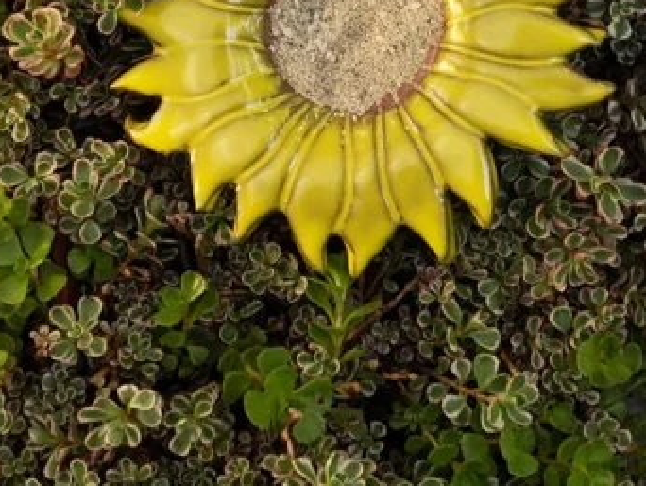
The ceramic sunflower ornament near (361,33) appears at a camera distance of 20.2 inches.
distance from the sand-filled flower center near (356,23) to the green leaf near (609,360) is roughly 5.2 inches
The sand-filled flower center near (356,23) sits 20.2 inches from the camera.
